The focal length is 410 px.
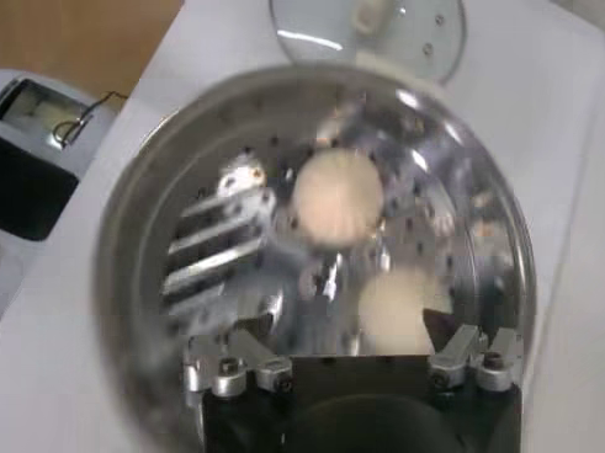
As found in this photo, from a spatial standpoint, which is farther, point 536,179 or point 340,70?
point 536,179

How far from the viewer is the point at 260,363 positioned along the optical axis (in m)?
0.156

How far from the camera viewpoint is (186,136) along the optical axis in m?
0.298

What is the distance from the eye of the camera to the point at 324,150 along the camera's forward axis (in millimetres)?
358

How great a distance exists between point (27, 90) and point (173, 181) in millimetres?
958

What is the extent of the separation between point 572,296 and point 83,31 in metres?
1.392

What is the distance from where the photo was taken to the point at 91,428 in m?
0.431

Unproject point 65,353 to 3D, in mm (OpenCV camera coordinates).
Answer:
(-246, 134, 444)

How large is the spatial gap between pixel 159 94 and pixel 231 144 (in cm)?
21.8

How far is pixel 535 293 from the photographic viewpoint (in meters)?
0.282

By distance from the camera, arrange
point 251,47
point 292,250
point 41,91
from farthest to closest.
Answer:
1. point 41,91
2. point 251,47
3. point 292,250

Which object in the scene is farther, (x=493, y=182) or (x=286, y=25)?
(x=286, y=25)

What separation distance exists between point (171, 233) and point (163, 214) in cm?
1.6

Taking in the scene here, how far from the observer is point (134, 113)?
50.3 cm

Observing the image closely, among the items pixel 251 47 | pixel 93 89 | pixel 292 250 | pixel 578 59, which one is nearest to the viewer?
pixel 292 250

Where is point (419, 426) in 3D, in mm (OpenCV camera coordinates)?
(35, 61, 118)

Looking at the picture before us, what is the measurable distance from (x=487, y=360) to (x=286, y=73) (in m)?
0.232

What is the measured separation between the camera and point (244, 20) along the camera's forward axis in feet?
1.792

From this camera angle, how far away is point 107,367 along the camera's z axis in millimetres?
240

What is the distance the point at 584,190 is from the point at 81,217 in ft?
2.144

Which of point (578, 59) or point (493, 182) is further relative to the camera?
point (578, 59)

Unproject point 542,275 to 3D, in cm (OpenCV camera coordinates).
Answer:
(32.5, 6.6, 51.8)

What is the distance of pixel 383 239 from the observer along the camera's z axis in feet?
1.130
